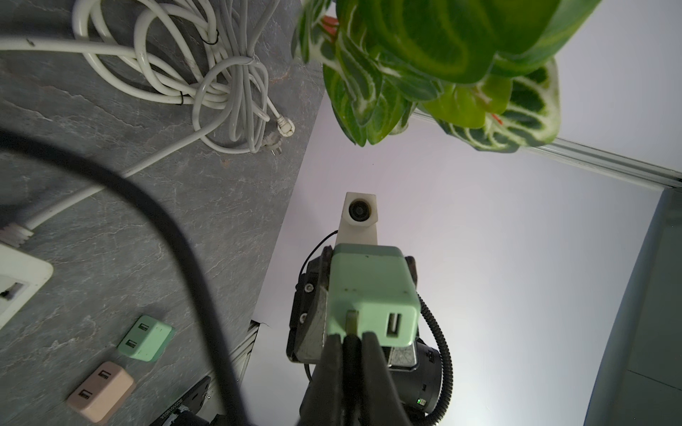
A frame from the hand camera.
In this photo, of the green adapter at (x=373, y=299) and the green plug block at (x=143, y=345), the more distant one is the green plug block.
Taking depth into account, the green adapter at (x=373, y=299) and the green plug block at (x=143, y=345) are 32.8cm apart.
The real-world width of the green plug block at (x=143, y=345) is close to 4.7cm.
